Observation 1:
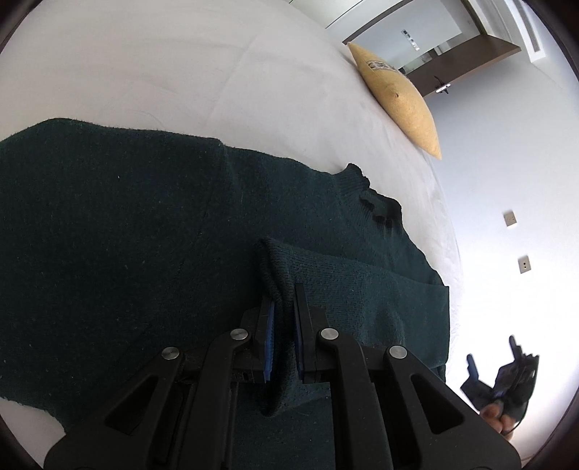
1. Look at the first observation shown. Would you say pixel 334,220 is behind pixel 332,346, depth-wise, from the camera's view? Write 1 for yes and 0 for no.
1
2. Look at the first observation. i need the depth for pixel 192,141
12.9 centimetres.
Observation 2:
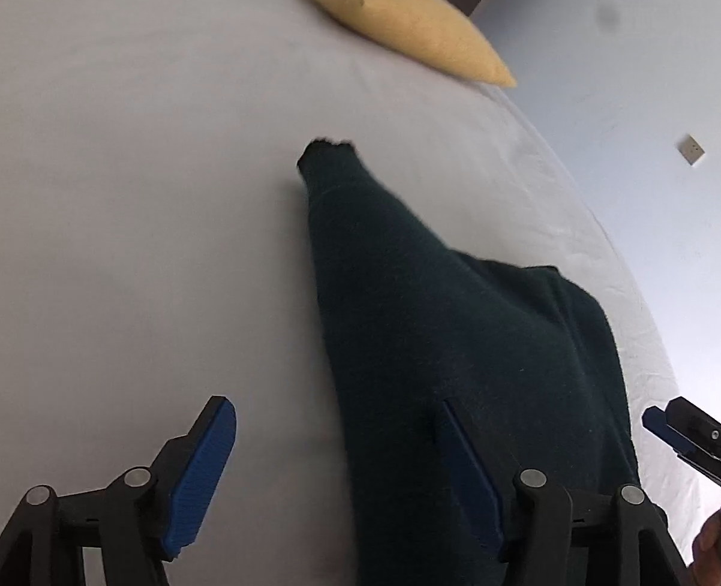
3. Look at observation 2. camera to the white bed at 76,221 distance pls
19.7 centimetres.
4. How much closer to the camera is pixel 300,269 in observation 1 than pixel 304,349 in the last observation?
9.4 centimetres.
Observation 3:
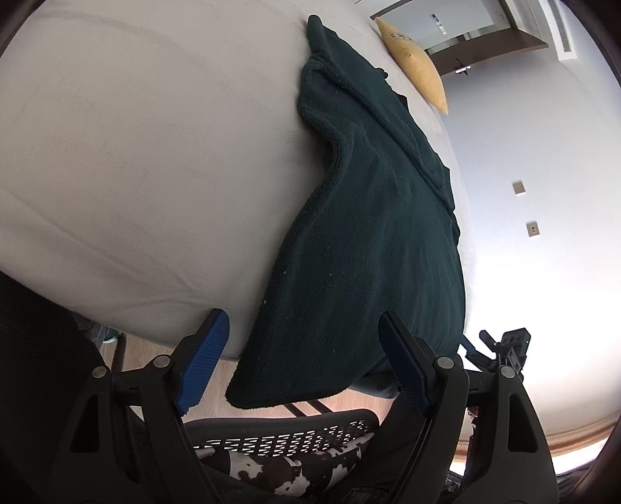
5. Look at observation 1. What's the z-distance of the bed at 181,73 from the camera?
16.2 centimetres.
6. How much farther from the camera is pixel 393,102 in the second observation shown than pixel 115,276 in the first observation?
44.0 centimetres.
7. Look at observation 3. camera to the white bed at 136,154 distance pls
9.4 centimetres.
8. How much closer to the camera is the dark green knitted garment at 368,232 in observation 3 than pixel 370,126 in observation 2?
23.3 centimetres.
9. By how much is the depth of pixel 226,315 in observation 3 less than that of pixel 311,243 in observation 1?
6.4 centimetres.
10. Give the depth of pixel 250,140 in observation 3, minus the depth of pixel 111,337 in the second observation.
-2.6 centimetres.
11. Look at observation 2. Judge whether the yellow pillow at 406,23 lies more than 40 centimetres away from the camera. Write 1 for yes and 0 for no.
1
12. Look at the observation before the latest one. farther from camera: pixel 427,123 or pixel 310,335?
Pixel 427,123.
